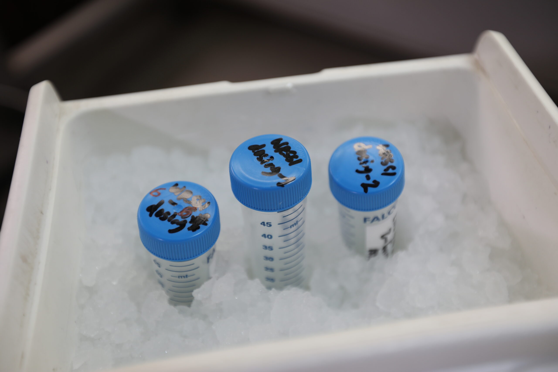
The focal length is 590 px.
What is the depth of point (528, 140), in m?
0.276
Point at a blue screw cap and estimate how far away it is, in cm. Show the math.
Position in the image: (270, 173)
Edge pixels: (230, 175), (311, 170)
Span in the image = sqrt((311 - 230)^2 + (175 - 170)^2) = 81 px
Physical span: about 3.4 cm
Depth = focal length * physical span / span in the image = 590 * 3.4 / 81 = 24.8 cm
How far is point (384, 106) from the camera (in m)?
0.331
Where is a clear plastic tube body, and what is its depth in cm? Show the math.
Position in the image: (277, 245)
Edge pixels: (273, 212), (282, 288)
Span in the image = sqrt((282 - 273)^2 + (288 - 212)^2) = 77 px
Physical span: about 3.5 cm
Depth = focal length * physical span / span in the image = 590 * 3.5 / 77 = 26.8 cm
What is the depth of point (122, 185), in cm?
31.7
